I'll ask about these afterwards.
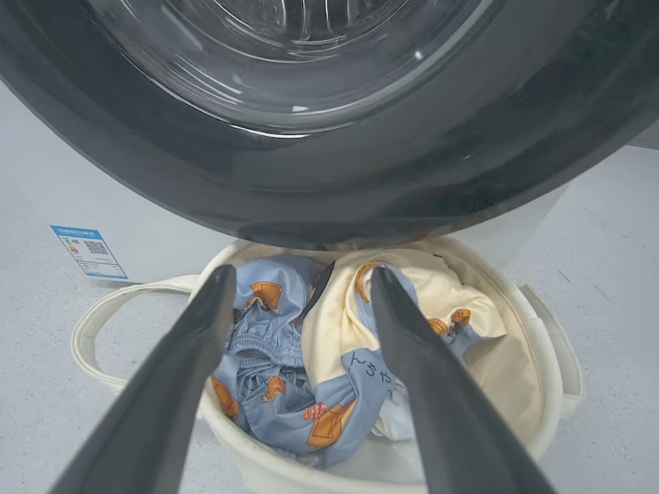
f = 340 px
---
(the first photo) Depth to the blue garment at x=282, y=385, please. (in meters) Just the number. 0.266
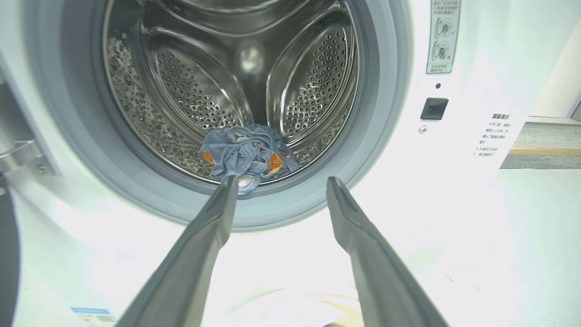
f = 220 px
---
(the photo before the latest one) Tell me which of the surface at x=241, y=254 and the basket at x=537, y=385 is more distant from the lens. surface at x=241, y=254
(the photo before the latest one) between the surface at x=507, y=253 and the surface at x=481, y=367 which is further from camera surface at x=507, y=253
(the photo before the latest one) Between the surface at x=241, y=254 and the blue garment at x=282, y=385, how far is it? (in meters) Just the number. 0.130
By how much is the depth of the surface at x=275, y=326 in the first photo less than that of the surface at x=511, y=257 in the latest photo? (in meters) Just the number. 0.308
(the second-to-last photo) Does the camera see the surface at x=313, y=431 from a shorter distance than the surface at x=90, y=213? yes
